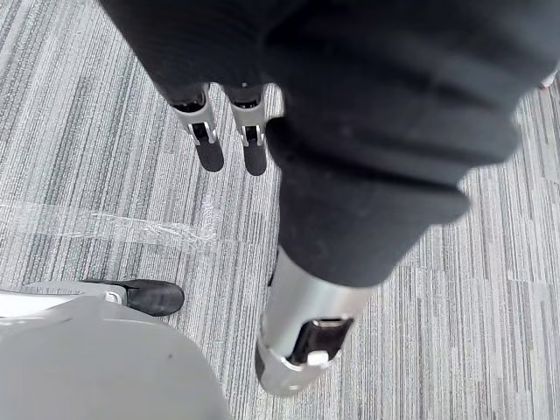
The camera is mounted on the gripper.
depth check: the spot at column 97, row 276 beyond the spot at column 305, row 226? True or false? true
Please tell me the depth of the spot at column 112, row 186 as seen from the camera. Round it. 0.53 m
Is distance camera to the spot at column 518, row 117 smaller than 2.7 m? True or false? true
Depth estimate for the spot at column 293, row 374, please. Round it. 0.13 m
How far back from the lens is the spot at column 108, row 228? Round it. 0.52 m
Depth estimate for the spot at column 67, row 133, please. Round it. 0.52 m
